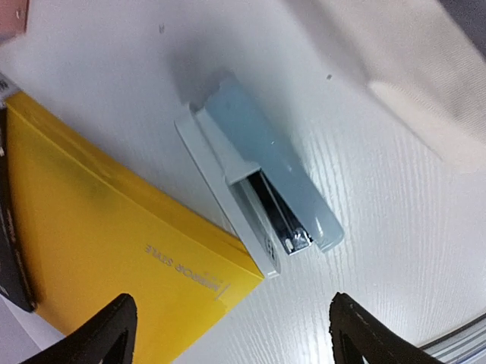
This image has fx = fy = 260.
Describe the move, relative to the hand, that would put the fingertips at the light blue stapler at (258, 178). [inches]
0.4 in to the right, 1.3 in up and 1.9 in forward
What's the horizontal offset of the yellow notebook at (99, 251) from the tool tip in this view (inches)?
3.9 in to the left
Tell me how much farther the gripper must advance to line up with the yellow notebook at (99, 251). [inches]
2.5 in
